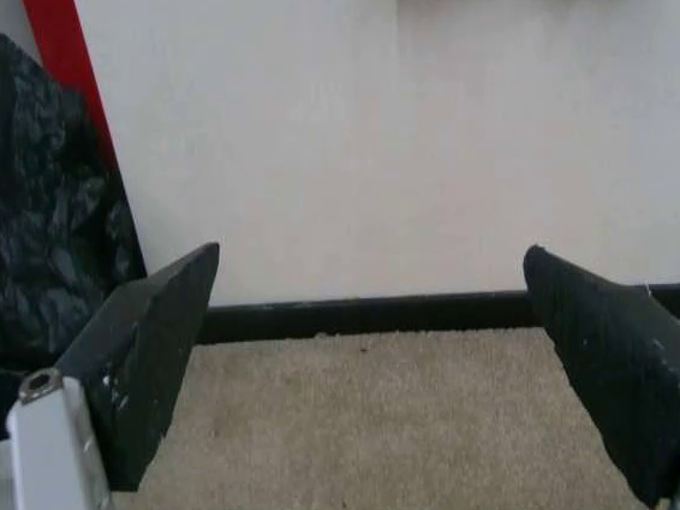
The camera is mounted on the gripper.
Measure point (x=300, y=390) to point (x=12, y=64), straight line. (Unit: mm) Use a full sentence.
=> Point (x=300, y=390) and point (x=12, y=64) sit about 523 millimetres from each other.
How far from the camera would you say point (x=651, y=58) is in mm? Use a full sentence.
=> Along the camera's viewing axis, point (x=651, y=58) is 473 millimetres out.
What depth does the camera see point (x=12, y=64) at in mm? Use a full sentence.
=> From the lens, point (x=12, y=64) is about 528 millimetres away.
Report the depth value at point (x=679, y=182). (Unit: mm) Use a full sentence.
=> The depth at point (x=679, y=182) is 534 millimetres.
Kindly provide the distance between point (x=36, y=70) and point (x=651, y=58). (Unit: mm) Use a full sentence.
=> Point (x=36, y=70) and point (x=651, y=58) are 820 millimetres apart.
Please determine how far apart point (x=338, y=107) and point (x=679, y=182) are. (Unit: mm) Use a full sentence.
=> The Euclidean distance from point (x=338, y=107) to point (x=679, y=182) measures 479 millimetres.
